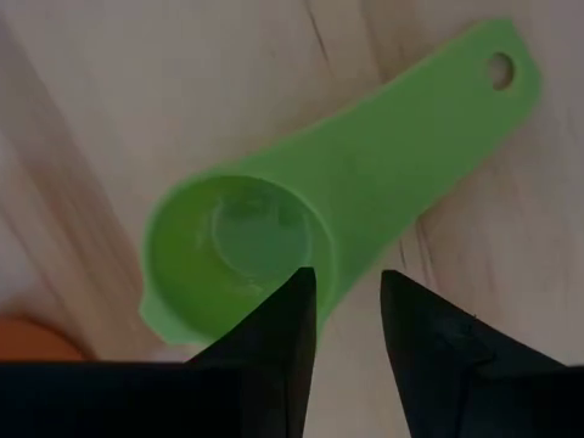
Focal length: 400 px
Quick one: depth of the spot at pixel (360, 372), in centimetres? 16.2cm.
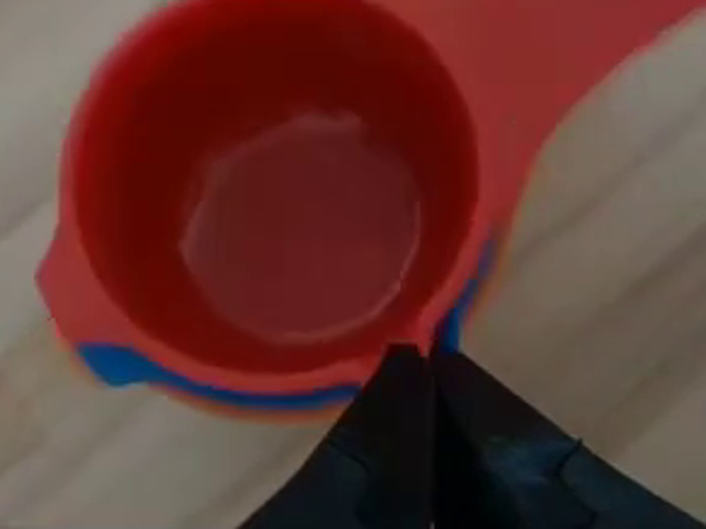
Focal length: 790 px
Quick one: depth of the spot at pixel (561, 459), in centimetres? 7.3cm.
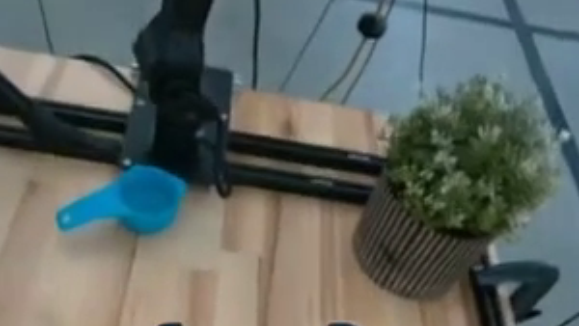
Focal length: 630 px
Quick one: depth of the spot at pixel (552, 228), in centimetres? 226.2cm.
